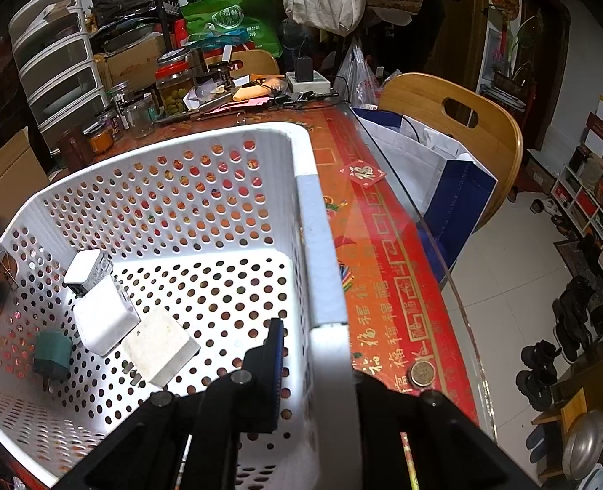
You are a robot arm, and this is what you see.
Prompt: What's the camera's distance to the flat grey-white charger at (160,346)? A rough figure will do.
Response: Its depth is about 6 in.

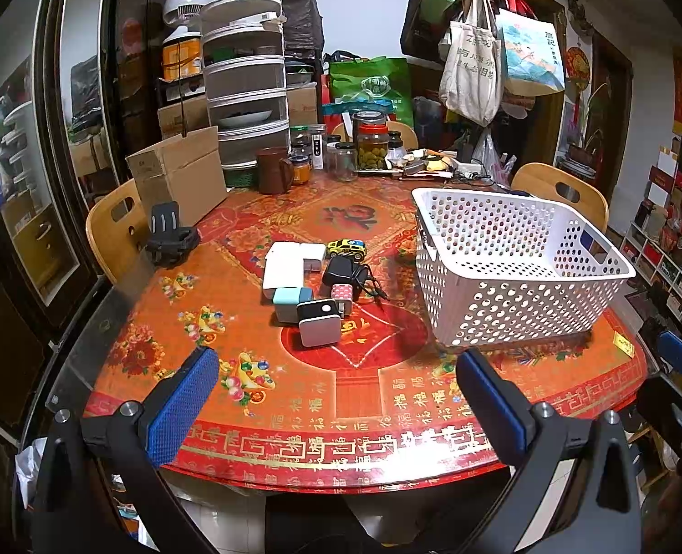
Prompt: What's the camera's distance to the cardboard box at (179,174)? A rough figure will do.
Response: Its depth is about 19 in.

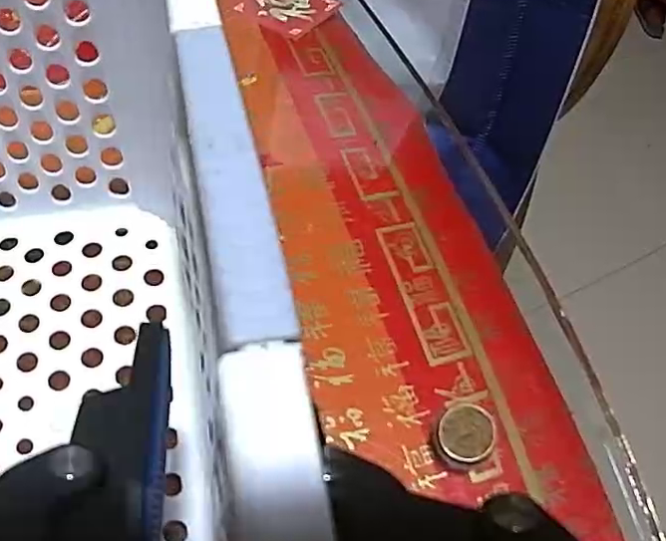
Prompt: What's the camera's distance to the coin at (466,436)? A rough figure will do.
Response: Its depth is about 8 in.

